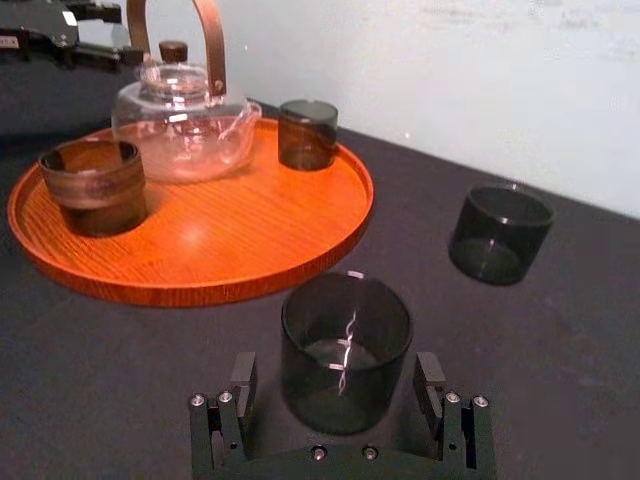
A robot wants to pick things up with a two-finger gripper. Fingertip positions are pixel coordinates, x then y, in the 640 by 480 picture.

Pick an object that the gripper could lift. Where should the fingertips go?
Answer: [[263, 337], [422, 366]]

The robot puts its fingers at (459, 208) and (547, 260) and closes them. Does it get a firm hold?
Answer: Yes

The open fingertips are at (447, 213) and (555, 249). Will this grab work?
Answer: Yes

